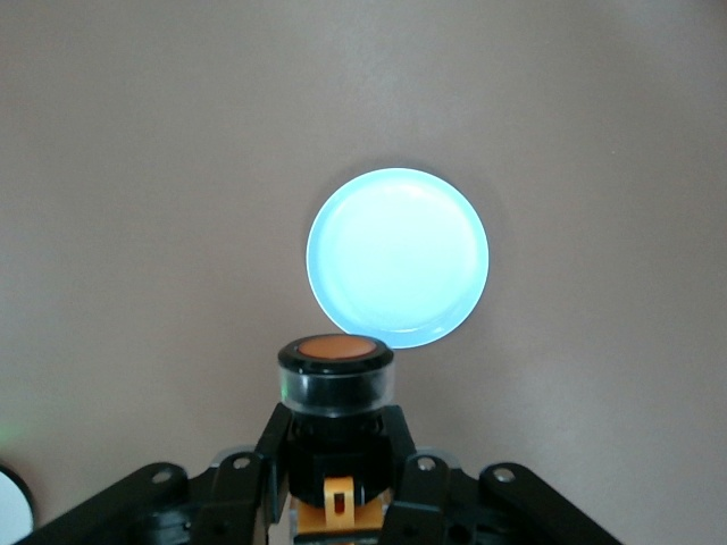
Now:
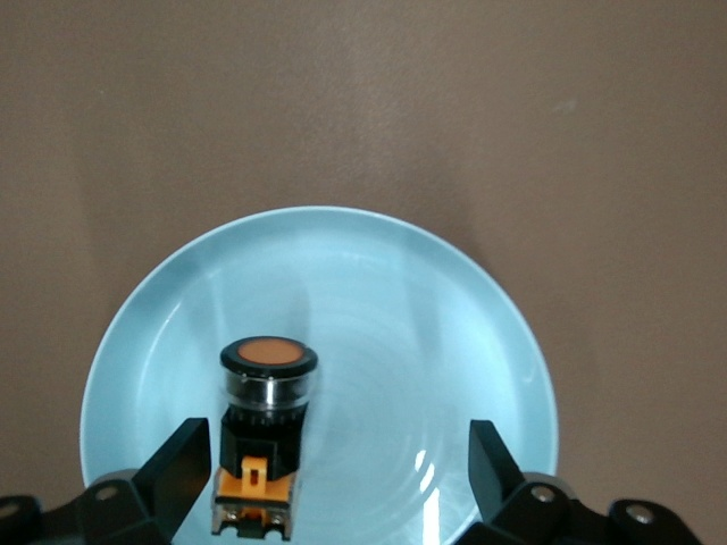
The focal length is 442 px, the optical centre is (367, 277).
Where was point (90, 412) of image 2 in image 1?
[310, 274]
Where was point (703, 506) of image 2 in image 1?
[567, 247]
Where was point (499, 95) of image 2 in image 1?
[425, 103]
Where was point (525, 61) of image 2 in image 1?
[431, 85]
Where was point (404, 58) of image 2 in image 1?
[382, 102]
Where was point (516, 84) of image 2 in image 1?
[430, 96]
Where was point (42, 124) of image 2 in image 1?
[255, 177]
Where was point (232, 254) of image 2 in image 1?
[341, 202]
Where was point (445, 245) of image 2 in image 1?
[419, 172]
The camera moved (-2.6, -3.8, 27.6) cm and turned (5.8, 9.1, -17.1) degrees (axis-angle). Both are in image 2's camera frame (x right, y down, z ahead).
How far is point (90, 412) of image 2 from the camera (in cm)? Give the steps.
In image 1: (310, 274)
Lens distortion: small
Without the rotation = (310, 274) rotated by (-5.8, -9.1, 17.1) degrees = (234, 291)
Shift in x = 234 - 90 = 144 px
Pixels from centre = 234 - 367 = -133 px
Depth = (focal length * move right - pixels from centre * move ahead) / shift = (442 * (-2.6) - (-133) * 27.6) / 144 = (-1149.2 - (-3670.8)) / 144 = 2521.6 / 144 = 17.5 cm
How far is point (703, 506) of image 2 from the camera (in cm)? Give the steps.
In image 1: (567, 247)
Lens distortion: small
Without the rotation = (567, 247) rotated by (-5.8, -9.1, 17.1) degrees = (483, 339)
Shift in x = 483 - 703 = -220 px
Pixels from centre = 483 - 367 = 116 px
Depth = (focal length * move right - pixels from centre * move ahead) / shift = (442 * (-2.6) - 116 * 27.6) / (-220) = (-1149.2 - 3201.6) / (-220) = -4350.8 / (-220) = 19.8 cm
